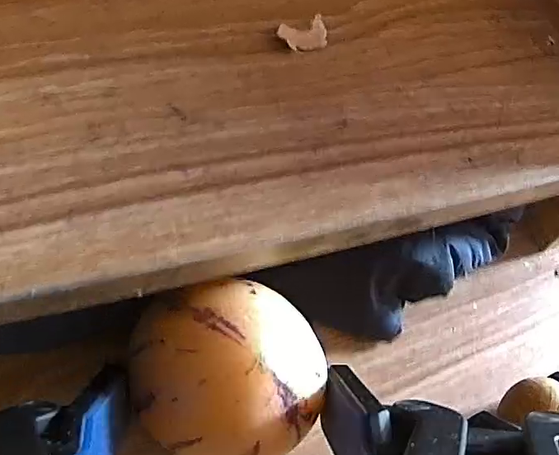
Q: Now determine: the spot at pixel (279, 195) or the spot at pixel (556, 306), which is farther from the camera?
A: The more distant is the spot at pixel (556, 306).
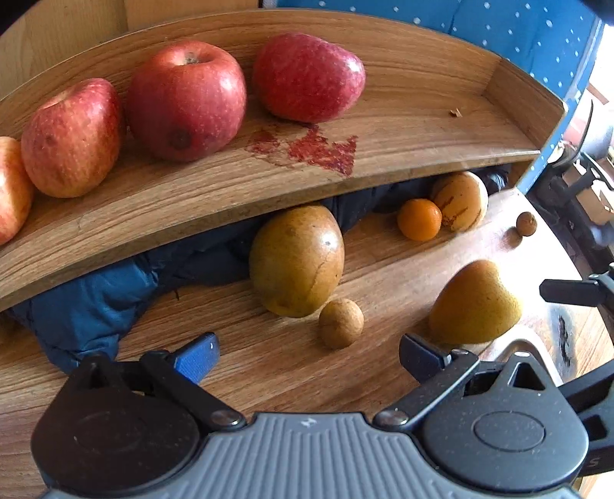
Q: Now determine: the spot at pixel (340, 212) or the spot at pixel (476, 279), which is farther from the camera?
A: The more distant is the spot at pixel (340, 212).
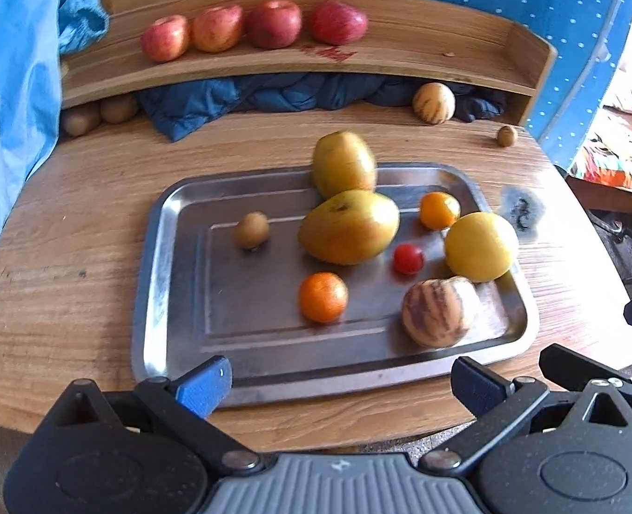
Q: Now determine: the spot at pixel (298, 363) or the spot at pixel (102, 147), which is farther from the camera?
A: The more distant is the spot at pixel (102, 147).
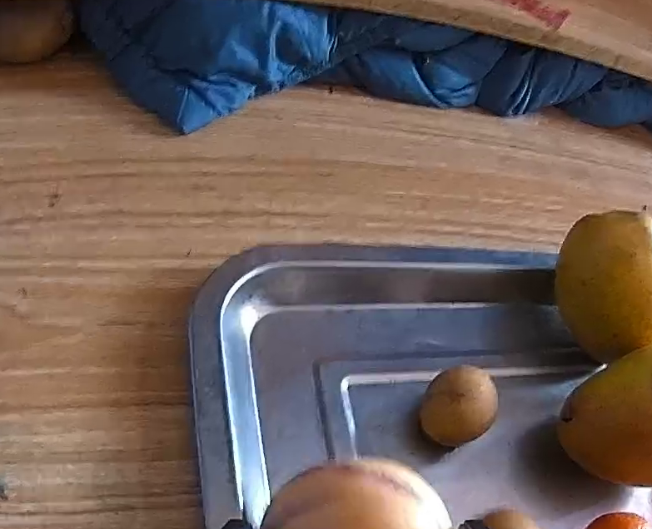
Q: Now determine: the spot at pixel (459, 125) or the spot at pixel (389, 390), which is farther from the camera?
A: The more distant is the spot at pixel (459, 125).
